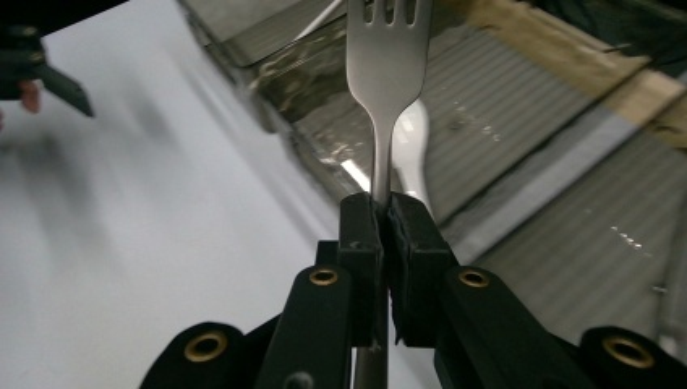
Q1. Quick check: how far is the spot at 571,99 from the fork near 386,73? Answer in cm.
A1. 29.0 centimetres

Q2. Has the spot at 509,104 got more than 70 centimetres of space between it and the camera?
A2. no

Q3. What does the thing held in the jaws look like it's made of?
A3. It looks like it's made of metal, probably stainless steel.

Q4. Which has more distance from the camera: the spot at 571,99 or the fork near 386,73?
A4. the spot at 571,99

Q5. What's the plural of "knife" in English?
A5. The plural of "knife" is "knives".

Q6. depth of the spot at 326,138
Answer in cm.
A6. 30.7 centimetres

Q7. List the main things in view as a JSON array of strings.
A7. ["fork", "black gripper jaws", "white plastic utensil", "clear container", "white tabletop", "corrugated grey surface"]

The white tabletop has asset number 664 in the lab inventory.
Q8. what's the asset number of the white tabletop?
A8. The white tabletop's asset number is 664.

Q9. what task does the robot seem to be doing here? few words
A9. Picking up or sorting cutlery

